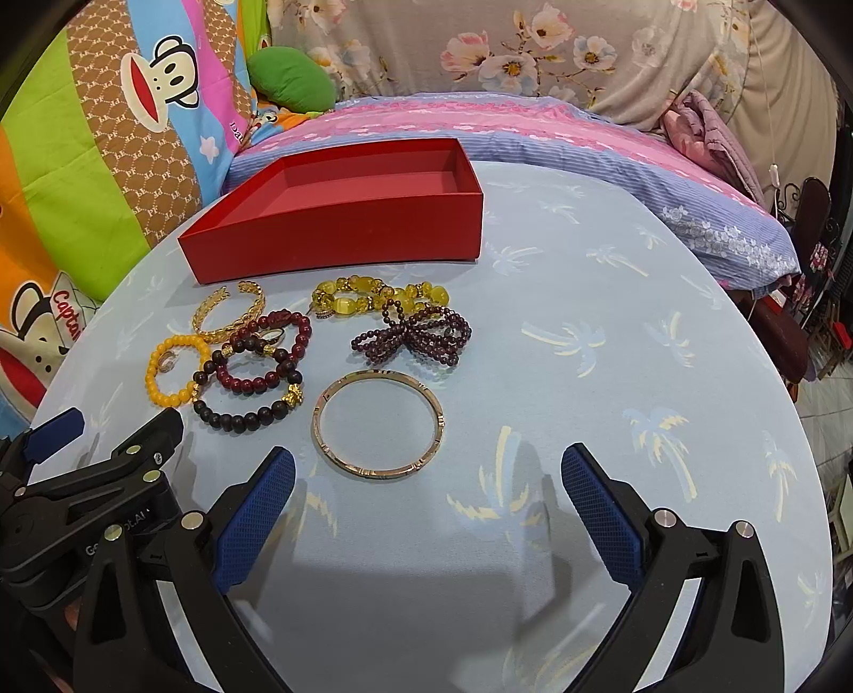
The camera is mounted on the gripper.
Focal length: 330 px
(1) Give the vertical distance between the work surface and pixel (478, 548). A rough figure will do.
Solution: Its height is 0 inches.
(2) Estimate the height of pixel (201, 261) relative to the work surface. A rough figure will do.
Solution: Its height is 1 inch.
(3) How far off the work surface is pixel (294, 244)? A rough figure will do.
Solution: Its height is 1 inch.
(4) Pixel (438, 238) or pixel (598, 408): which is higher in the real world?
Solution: It's pixel (438, 238).
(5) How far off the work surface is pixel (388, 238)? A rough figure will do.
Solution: It's 1 inch up.
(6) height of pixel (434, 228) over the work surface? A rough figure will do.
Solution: It's 1 inch up.
